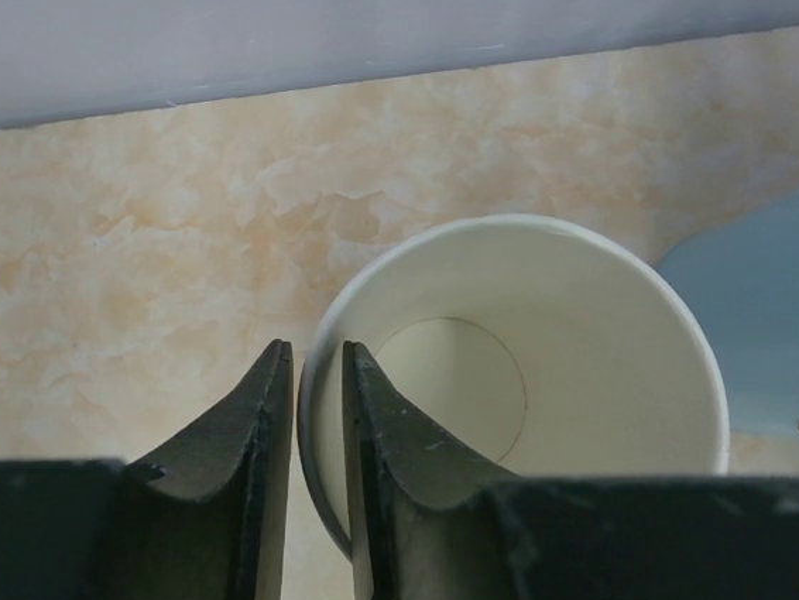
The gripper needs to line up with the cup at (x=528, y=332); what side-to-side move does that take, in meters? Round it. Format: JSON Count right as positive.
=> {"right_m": 0.06}
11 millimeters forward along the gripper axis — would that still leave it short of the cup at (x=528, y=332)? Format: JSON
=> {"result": true}
